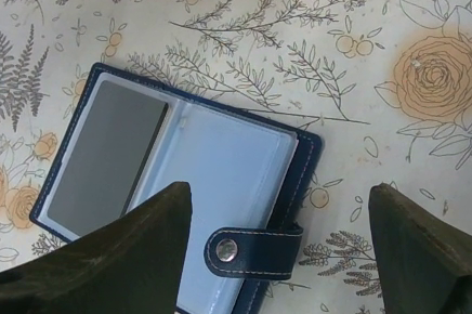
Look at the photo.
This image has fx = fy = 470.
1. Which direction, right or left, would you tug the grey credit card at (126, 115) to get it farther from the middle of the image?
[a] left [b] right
[a]
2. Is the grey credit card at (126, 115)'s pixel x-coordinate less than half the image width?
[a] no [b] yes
[b]
